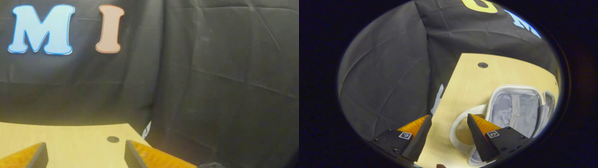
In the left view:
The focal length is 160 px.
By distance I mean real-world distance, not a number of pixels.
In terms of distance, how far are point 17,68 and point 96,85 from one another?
431mm

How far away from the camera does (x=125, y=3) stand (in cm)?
80.5

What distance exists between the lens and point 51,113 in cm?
70.2

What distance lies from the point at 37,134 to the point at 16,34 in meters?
0.569

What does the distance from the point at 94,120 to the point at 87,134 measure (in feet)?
0.774

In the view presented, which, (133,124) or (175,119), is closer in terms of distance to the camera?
(175,119)

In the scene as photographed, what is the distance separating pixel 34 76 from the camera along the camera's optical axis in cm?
62.4

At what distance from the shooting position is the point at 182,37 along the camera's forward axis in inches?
33.48

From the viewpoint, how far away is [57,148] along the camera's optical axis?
466mm

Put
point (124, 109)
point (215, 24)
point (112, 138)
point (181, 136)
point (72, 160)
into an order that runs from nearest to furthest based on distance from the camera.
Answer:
point (72, 160)
point (112, 138)
point (215, 24)
point (181, 136)
point (124, 109)

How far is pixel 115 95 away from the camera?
2.919ft

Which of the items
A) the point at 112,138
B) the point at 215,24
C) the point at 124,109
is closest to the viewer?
the point at 112,138

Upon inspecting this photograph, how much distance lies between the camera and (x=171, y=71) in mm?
905

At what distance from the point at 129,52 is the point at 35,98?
0.589 meters

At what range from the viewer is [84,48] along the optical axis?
736 mm

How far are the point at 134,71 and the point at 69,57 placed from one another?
376mm

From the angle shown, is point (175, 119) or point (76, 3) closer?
point (76, 3)

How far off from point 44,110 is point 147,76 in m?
0.624

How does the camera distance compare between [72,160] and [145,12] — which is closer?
[72,160]

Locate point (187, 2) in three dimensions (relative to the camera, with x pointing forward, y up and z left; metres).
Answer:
(0.797, 0.504, -0.271)

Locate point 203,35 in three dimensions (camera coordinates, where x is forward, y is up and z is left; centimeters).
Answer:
(76.6, 26.7, -30.5)

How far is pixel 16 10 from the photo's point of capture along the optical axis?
495 mm

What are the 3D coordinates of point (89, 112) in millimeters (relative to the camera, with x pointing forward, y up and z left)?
(824, -187, 324)
